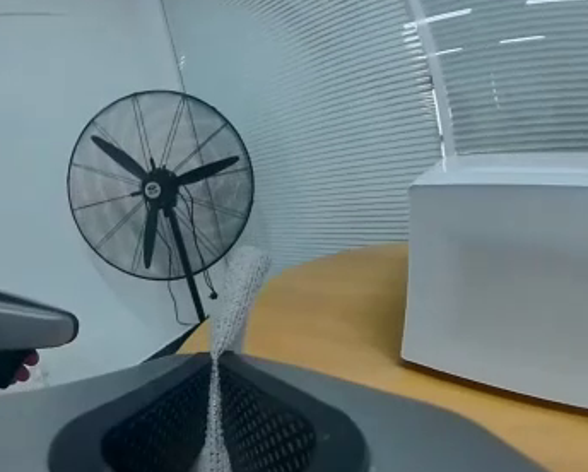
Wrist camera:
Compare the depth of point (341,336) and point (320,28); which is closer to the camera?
point (341,336)
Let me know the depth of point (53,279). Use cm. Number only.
82.2
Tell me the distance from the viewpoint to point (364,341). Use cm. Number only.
43.7
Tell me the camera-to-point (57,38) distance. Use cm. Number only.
70.1
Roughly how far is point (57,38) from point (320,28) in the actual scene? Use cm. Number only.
123.6
